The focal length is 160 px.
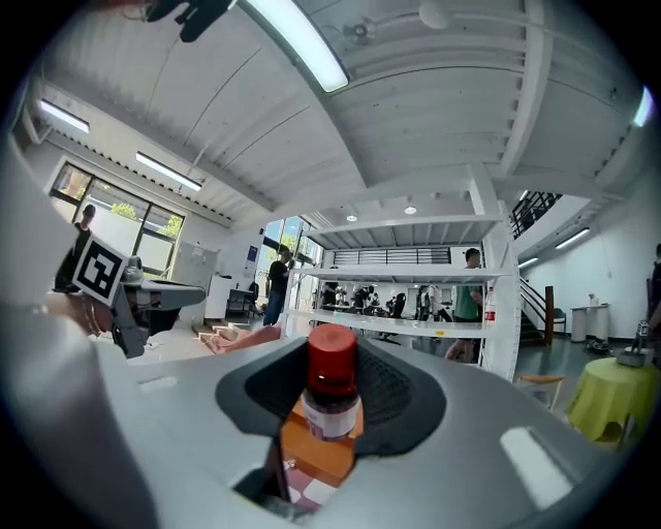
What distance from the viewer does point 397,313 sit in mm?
2774

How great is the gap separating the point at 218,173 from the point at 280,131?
1230mm

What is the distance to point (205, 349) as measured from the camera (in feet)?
6.146

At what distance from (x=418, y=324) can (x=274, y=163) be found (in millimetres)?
2466

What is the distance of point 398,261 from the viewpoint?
6.545 metres

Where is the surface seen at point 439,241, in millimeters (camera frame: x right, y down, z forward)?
(1082, -213, 1389)

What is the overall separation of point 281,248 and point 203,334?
12.465 feet

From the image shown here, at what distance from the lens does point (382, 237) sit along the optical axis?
4.964 feet

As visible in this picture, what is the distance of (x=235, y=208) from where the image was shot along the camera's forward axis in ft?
10.079

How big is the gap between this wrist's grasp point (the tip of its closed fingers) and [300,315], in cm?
137.9

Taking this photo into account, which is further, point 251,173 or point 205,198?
point 205,198

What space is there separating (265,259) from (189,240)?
2.390 meters

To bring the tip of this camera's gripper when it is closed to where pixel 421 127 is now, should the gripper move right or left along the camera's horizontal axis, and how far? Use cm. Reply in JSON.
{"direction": "right", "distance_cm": 88.6}

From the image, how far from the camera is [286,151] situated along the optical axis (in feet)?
5.386

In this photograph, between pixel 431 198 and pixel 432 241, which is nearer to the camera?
pixel 432 241

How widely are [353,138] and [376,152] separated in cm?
31.4

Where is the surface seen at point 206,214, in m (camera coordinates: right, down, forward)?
(-3.039, -1.155, 3.061)

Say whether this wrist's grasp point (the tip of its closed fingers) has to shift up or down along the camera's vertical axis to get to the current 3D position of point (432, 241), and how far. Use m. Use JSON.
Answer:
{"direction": "up", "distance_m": 0.268}

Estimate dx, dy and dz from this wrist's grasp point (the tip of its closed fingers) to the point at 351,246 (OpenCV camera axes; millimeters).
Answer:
(242, -248, 1775)

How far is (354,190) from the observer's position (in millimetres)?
2059

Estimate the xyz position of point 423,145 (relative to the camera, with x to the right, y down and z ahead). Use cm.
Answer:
(98.9, -126.7, 130.4)

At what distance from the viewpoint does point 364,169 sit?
181.1 cm

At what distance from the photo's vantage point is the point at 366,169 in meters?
1.836

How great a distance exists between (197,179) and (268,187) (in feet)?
4.441

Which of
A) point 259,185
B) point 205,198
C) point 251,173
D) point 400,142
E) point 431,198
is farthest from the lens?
point 431,198

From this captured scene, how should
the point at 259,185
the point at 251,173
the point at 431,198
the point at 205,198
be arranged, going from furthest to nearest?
the point at 431,198
the point at 205,198
the point at 259,185
the point at 251,173

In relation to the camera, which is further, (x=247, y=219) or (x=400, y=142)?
(x=247, y=219)
